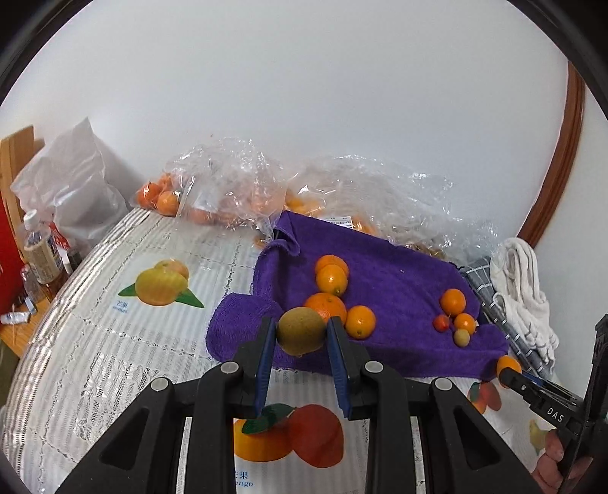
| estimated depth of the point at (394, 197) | 15 in |
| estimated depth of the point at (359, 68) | 11 in |
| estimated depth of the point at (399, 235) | 14 in |
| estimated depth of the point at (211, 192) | 11 in |
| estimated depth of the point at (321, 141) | 14 in |
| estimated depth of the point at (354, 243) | 13 in |
